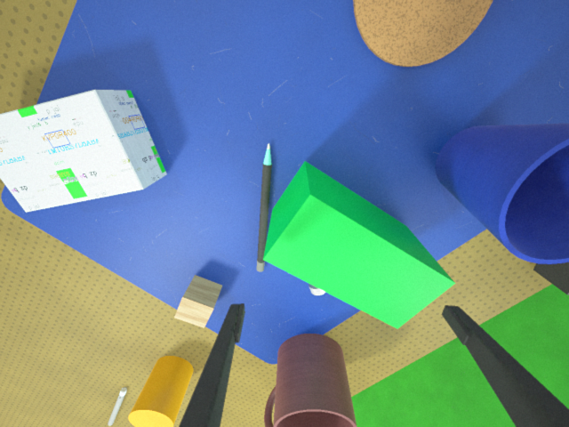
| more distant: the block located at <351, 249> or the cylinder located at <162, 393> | The cylinder |
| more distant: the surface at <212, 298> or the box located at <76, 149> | The surface at <212, 298> |
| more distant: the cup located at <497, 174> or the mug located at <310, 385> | The mug |
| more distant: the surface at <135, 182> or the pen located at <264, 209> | The pen located at <264, 209> |
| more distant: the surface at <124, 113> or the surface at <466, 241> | The surface at <466, 241> |
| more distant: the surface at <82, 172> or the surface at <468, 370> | The surface at <468, 370> |
